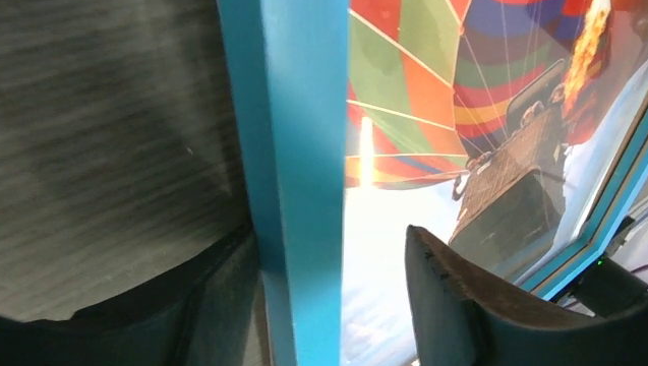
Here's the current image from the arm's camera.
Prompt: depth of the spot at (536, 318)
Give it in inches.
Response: The camera is separated from the spot at (536, 318) by 2.6 inches.

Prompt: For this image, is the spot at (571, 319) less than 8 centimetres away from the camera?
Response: Yes.

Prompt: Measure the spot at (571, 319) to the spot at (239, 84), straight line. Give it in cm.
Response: The distance from the spot at (571, 319) to the spot at (239, 84) is 7.9 centimetres.

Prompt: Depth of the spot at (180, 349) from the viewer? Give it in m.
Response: The distance between the lens and the spot at (180, 349) is 0.074 metres.

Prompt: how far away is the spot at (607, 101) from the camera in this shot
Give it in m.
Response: Along the camera's viewing axis, the spot at (607, 101) is 0.272 metres out.

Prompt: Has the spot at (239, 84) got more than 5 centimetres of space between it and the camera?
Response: Yes.

